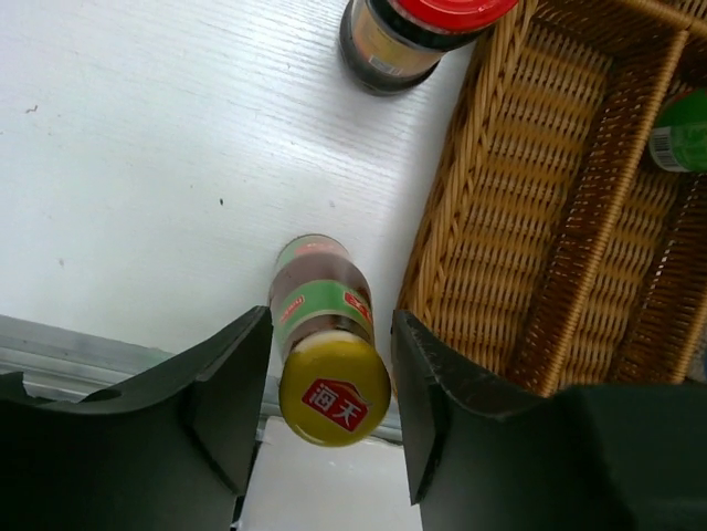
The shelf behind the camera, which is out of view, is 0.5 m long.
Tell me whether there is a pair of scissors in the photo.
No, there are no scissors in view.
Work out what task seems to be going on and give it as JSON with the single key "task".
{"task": "grasping a bottle with the gripper"}
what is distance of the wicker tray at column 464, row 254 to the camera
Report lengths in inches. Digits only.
12.2
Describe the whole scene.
Two black gripper fingers are on either side of a yellow-capped bottle with a green and red label, by the edge of a white surface. A red-lidded jar stands near the top, and a brown wicker basket with compartments is on the right with a green item in it.
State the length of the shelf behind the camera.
0.5 m
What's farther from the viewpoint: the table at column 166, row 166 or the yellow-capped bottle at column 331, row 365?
table
